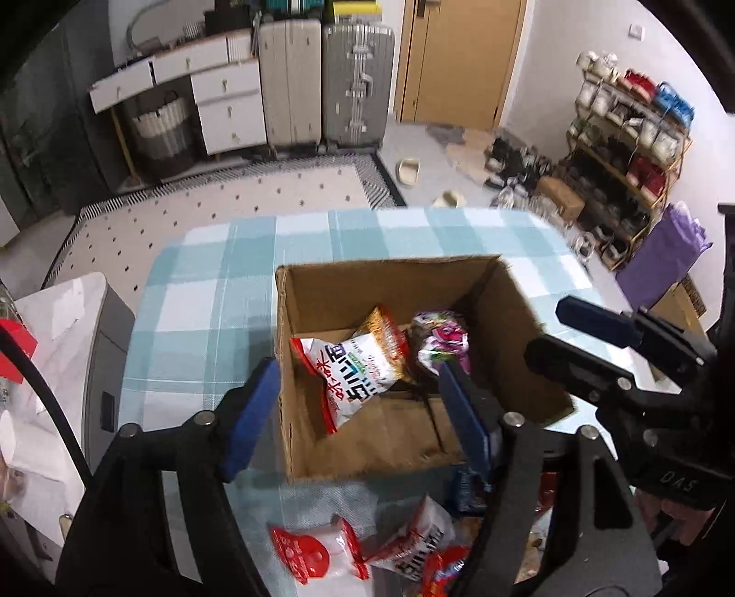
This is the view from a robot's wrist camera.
Q: If I'm looking through this camera, how far away is pixel (172,129)? Use m.
A: 1.31 metres
Q: Estimate, in the real 3D scene, the distance from pixel (181,122) to pixel (172,129). Use m.
A: 0.09 metres
Q: Pixel (154,364) and pixel (197,266): distance? Use m.
A: 0.17 metres
Q: Verify: pixel (181,122) has smaller depth from the camera than pixel (535,329). Answer yes or no.
A: No
Q: Need depth of pixel (532,140) from the camera. Use m.
A: 2.26 metres
Q: Is it more than 0.6 metres from the camera to pixel (262,98)? Answer yes or no.
A: Yes
